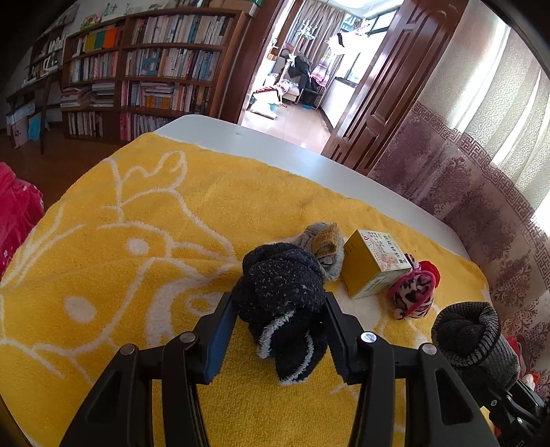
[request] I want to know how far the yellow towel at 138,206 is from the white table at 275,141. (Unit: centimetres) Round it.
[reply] 28 cm
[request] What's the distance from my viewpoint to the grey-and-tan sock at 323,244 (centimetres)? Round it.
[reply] 15 cm
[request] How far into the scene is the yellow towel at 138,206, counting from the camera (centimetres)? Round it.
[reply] 16 cm
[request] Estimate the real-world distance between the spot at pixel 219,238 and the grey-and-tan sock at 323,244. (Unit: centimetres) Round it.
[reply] 8 cm
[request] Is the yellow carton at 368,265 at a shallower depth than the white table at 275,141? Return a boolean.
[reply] True
